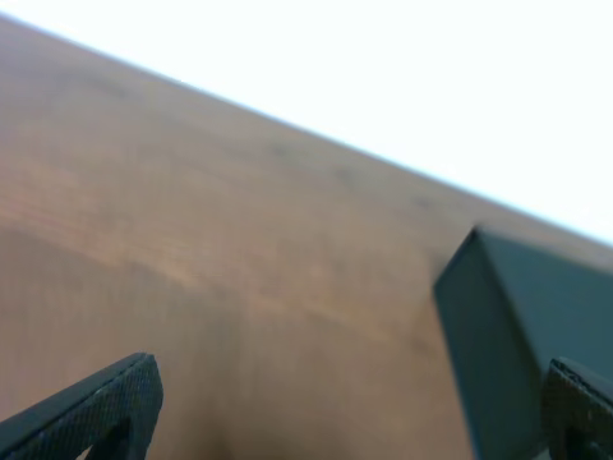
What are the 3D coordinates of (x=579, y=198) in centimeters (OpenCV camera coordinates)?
(44.6, -5.1, 63.4)

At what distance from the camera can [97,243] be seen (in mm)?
309

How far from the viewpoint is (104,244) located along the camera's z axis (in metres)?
0.31

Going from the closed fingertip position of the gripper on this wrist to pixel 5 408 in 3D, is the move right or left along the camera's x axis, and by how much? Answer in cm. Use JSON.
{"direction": "left", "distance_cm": 15.1}

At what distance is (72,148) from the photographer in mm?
384

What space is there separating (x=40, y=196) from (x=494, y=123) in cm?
55.6

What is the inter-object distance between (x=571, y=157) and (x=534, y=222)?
0.11m

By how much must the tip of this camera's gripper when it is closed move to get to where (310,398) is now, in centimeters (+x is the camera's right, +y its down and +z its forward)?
(-0.5, 7.3, 16.9)

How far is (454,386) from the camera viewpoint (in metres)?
0.31

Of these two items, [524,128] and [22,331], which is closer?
[22,331]

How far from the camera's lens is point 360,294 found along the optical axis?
0.36 m

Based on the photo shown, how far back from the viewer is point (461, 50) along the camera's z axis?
54.1cm

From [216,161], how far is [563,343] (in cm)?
35.8

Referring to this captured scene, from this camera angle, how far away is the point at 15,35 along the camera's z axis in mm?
520

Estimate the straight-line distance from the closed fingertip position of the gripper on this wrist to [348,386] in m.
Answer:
0.20

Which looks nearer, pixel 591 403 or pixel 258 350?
pixel 591 403

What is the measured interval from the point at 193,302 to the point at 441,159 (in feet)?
1.52

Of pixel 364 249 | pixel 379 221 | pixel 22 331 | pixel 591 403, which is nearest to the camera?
pixel 591 403

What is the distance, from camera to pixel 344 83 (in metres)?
0.58

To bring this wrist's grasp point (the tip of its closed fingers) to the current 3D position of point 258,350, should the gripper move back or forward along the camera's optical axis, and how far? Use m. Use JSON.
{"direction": "forward", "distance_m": 0.185}

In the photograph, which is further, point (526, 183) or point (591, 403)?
point (526, 183)

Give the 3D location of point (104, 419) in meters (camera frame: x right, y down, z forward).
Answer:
(-0.037, 0.035, 0.079)

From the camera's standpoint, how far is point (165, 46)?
577 mm

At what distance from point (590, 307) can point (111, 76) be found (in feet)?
1.83

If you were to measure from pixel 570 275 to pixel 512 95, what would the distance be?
1.091 feet

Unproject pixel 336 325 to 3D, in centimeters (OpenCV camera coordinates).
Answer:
(2.4, 7.4, 32.1)

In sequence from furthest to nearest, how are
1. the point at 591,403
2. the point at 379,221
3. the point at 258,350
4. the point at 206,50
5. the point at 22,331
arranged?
the point at 206,50, the point at 379,221, the point at 258,350, the point at 22,331, the point at 591,403
